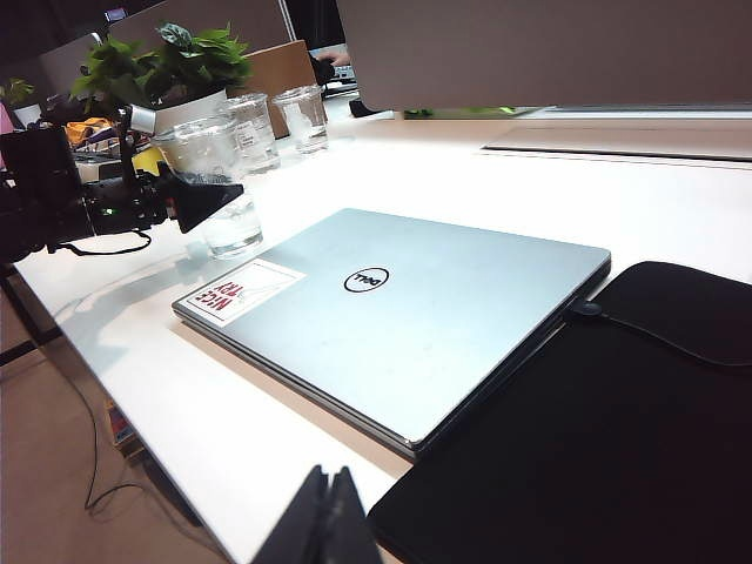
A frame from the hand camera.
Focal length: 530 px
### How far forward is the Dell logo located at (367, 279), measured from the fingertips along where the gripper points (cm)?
approx. 32 cm

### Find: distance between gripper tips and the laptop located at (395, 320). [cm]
approx. 29 cm

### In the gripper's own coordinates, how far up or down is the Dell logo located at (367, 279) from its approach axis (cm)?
down: 15 cm

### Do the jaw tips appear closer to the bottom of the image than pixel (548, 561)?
no

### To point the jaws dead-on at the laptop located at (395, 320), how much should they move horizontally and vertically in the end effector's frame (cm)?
right: 1 cm, then down: 15 cm

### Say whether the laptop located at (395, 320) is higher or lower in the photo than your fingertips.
higher

